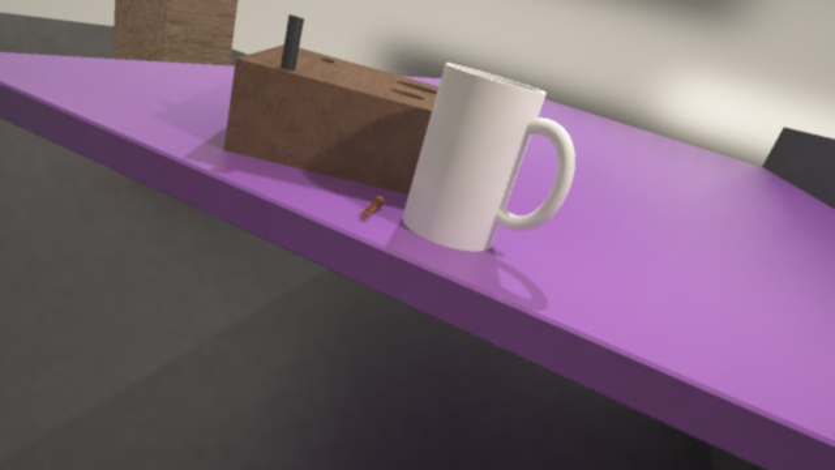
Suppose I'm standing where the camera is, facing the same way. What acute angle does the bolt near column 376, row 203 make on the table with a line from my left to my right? approximately 77°
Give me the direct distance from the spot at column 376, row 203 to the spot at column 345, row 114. approximately 79mm
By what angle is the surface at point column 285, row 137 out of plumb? approximately 0°
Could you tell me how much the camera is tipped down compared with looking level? approximately 21°
